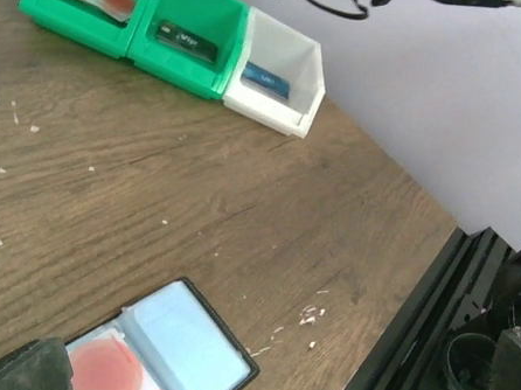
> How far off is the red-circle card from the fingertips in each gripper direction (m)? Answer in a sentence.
Shift 0.12 m left, 0.17 m down and 0.16 m forward.
